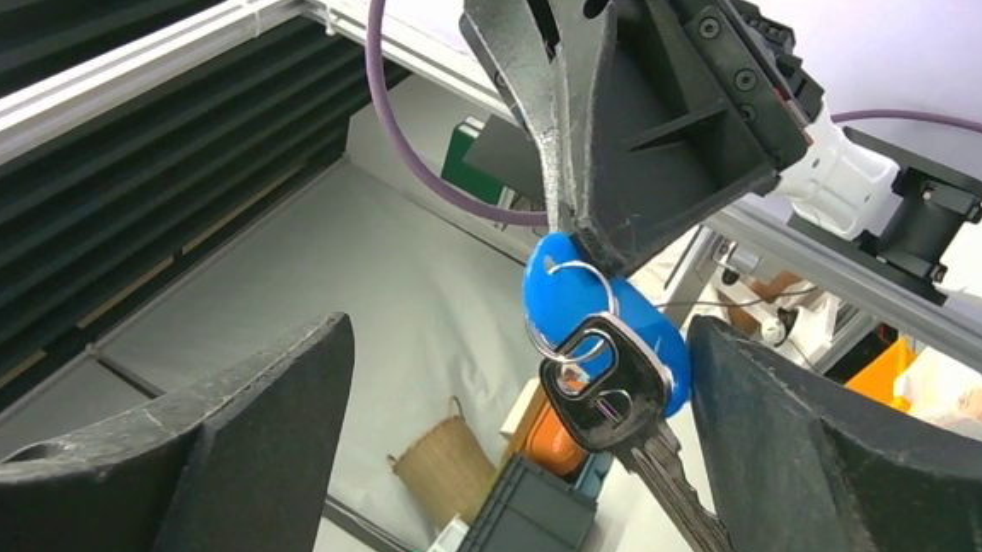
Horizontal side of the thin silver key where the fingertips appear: left
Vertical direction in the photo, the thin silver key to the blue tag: up.
